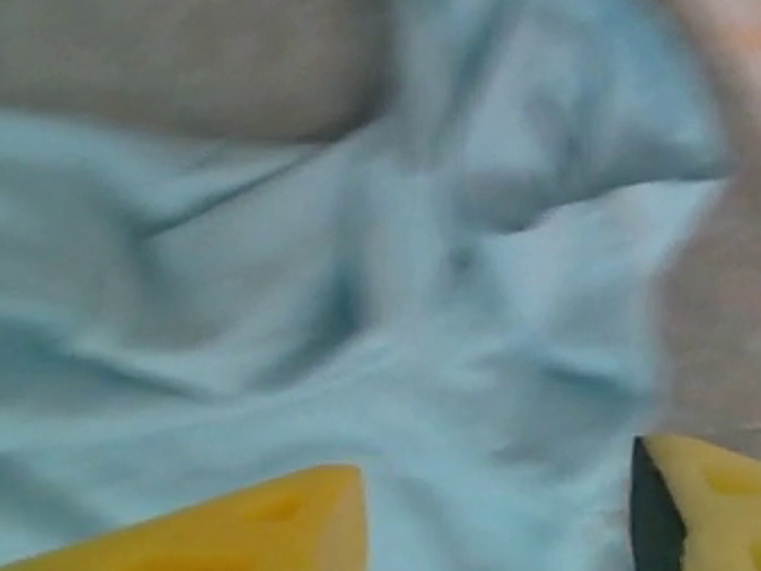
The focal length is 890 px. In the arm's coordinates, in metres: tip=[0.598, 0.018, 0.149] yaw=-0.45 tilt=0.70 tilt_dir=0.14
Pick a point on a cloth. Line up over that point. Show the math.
Cloth: pixel (62, 332)
Where the gripper would land: (167, 271)
Error right in the picture ≈ -0.023 m
Error up in the picture ≈ -0.011 m
Picture right, in the arm's axes = (cos(yaw), sin(yaw)) = (cos(-0.45), sin(-0.45)) = (0.900, -0.435)
Picture up, in the arm's axes = (-sin(yaw), cos(yaw)) = (0.435, 0.900)
Move = error right · picture right + error up · picture up = -0.023 · (0.900, -0.435) + (-0.011) · (0.435, 0.900) = (-0.025, 0.000) m
New position = tip + move = (0.598, 0.018) + (-0.025, 0.000) = (0.573, 0.018) m
Distance to move = √((-0.025)² + 0.000²) = 0.025 m
Lined up to begin with (within 0.02 m)? 0.025 ≥ 0.02, so no
